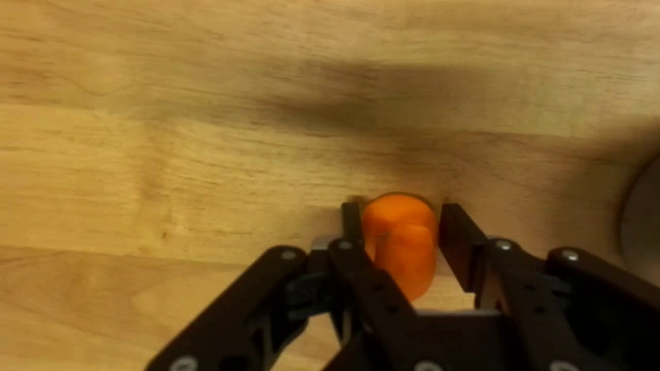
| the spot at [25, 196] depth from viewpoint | 7.8 inches |
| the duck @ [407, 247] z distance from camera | 6.0 inches |
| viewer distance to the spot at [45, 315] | 8.6 inches |
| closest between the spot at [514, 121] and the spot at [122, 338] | The spot at [514, 121] |
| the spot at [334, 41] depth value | 6.4 inches |
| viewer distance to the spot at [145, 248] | 7.9 inches |
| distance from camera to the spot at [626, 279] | 4.2 inches |
